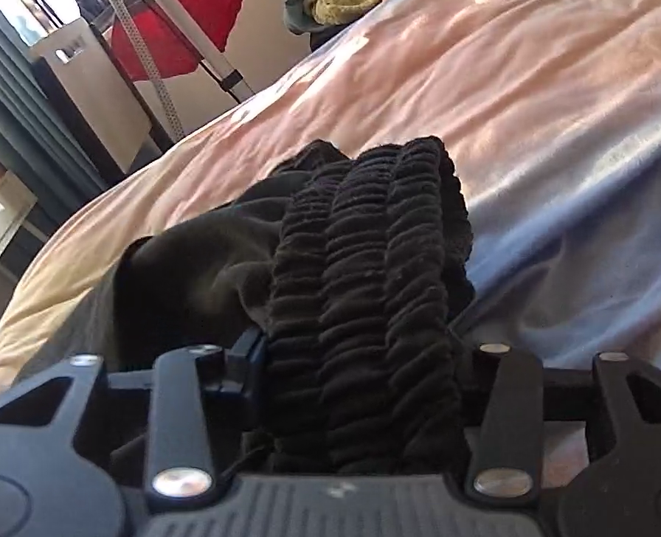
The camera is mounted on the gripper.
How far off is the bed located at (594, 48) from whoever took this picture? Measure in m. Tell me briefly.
It's about 0.330 m away.
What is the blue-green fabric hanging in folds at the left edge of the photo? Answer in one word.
Curtain
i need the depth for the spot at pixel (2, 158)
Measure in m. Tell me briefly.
It's roughly 1.774 m from the lens.
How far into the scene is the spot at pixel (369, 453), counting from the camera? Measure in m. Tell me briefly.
Roughly 0.098 m.
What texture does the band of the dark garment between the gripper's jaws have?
It is gathered into rows of puckered ridges.
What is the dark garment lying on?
The dark garment is lying on a bed with a pastel-coloured sheet.
